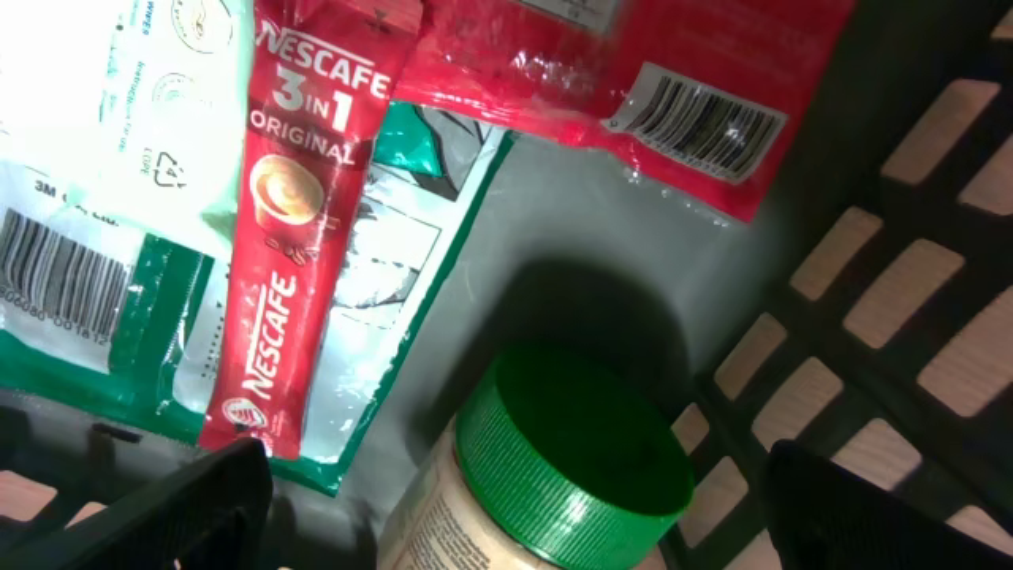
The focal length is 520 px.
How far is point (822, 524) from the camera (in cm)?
7.7
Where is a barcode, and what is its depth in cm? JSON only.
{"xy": [72, 282], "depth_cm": 15.3}
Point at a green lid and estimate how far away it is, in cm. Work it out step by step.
Location: (575, 464)
Edge pixels: (477, 392), (663, 532)
Size in the image = sqrt((663 - 477)^2 + (532 - 392)^2) = 233 px
Real size ≈ 6.5 cm
Depth = focal length * real size / size in the image = 520 * 6.5 / 233 = 14.5 cm
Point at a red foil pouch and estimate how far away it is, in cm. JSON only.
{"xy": [336, 45], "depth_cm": 12.0}
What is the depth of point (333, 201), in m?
0.140
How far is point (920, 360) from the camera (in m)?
0.124
